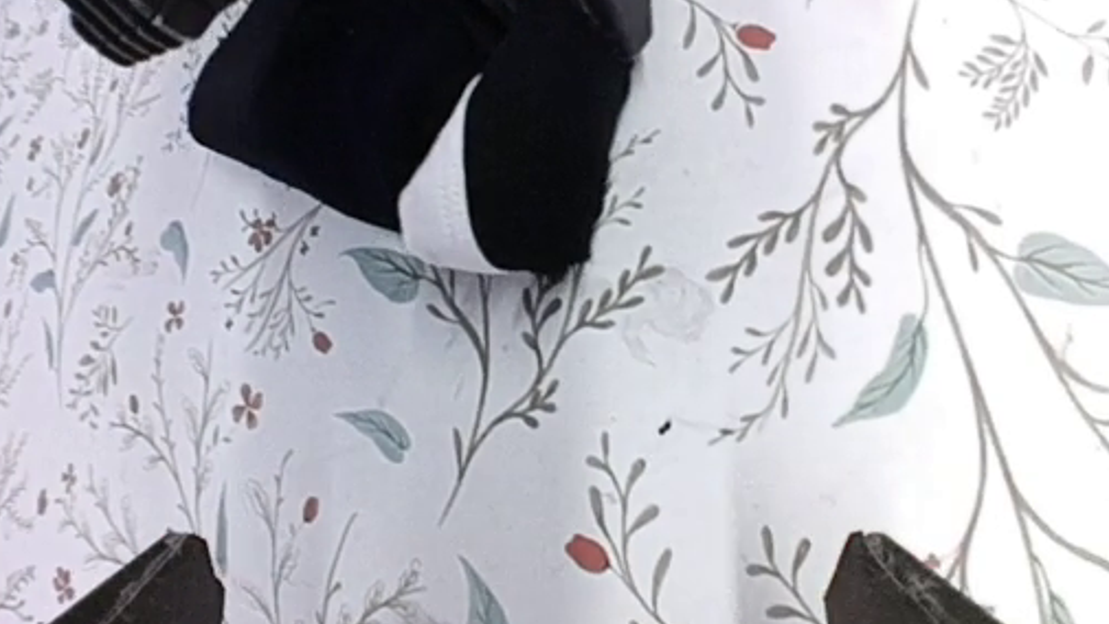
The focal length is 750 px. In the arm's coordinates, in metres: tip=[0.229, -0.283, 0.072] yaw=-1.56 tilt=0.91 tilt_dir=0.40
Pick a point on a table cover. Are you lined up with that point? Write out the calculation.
Table cover: at (908, 282)
Where the gripper would land if it went straight down: (665, 546)
Gap right in the image ≈ 0.058 m
Gap up in the image ≈ 0.052 m
Image right, in the arm's axes = (cos(yaw), sin(yaw)) = (cos(-1.56), sin(-1.56)) = (0.011, -1.000)
Image up, in the arm's axes = (-sin(yaw), cos(yaw)) = (1.000, 0.011)
Move = gap right * image right + gap up * image up = 0.058 * (0.011, -1.000) + 0.052 * (1.000, 0.011) = (0.053, -0.057) m
New position = tip + move = (0.229, -0.283) + (0.053, -0.057) = (0.282, -0.340) m
Length of the move = sqrt(0.053^2 + (-0.057)^2) = 0.078 m
Lined up (within 0.02 m)? 0.078 >= 0.02, so no
